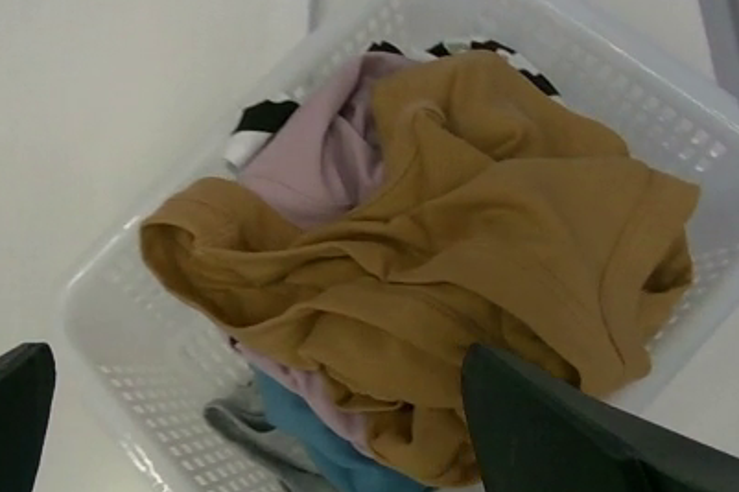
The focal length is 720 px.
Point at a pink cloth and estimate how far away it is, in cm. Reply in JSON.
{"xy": [319, 168], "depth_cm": 36.5}
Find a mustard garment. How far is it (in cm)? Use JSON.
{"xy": [516, 233], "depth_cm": 30.0}
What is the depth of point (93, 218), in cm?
53.7
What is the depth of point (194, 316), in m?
0.482
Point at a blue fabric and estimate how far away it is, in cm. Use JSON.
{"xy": [369, 481], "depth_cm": 38.7}
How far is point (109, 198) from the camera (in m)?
0.540
